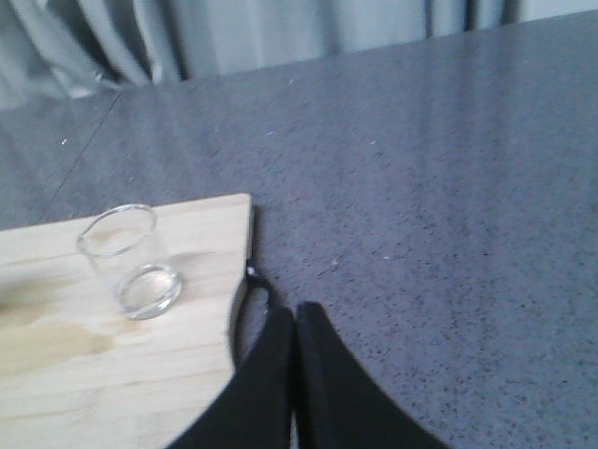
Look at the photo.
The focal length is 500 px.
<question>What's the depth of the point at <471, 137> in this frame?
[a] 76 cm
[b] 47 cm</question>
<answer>[b]</answer>
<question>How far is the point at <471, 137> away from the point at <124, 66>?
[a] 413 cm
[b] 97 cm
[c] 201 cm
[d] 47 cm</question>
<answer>[d]</answer>
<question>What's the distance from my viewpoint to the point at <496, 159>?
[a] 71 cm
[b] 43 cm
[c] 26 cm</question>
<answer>[b]</answer>
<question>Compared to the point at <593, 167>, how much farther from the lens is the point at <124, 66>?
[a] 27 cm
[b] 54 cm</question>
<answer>[a]</answer>
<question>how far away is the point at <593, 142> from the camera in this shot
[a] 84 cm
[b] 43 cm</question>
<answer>[b]</answer>
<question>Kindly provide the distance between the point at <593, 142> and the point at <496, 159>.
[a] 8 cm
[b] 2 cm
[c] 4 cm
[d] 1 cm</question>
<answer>[a]</answer>
